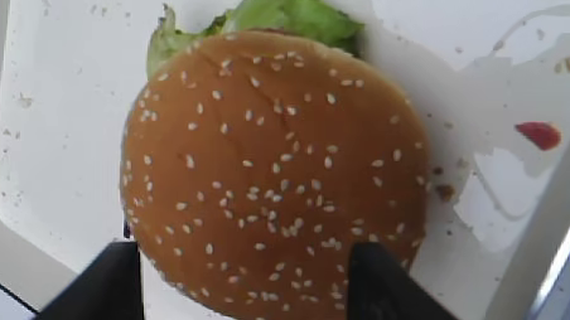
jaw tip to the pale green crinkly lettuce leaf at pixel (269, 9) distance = 10.3 cm
